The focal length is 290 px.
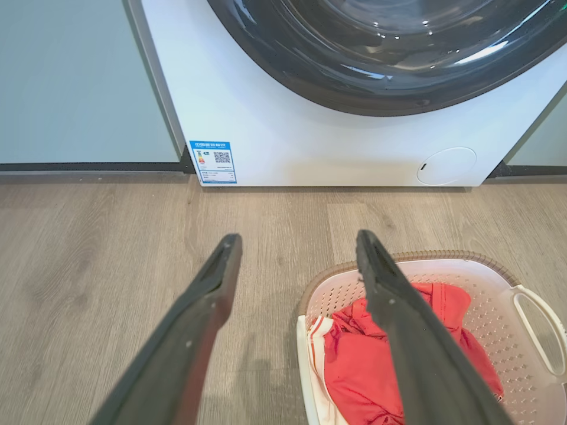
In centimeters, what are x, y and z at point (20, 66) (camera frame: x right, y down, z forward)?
(-35.1, -19.4, 38.9)

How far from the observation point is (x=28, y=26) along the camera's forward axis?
345mm

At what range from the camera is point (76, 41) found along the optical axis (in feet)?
1.186

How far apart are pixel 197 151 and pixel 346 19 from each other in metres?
0.313

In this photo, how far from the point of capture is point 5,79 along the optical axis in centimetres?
40.4

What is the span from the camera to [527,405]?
1.043 ft

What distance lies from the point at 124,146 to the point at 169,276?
0.785ft

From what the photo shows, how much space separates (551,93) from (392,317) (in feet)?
1.831

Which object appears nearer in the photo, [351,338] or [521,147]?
[351,338]

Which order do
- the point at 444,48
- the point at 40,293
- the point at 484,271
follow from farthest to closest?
1. the point at 40,293
2. the point at 484,271
3. the point at 444,48

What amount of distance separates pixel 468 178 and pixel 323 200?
310 mm

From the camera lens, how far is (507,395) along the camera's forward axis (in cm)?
35.0

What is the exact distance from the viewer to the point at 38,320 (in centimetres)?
48.1

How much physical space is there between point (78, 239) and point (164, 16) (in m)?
0.437

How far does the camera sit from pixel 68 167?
571 mm

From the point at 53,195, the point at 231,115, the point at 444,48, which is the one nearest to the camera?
the point at 444,48

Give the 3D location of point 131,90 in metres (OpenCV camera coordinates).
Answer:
(-0.217, -0.176, 0.422)

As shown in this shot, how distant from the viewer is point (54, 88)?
1.372 feet

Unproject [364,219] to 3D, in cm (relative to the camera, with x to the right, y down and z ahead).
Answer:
(16.5, 1.5, 58.3)

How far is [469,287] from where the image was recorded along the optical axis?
15.41 inches

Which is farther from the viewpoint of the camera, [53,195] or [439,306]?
[53,195]

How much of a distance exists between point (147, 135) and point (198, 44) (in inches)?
7.93

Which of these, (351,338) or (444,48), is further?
(351,338)
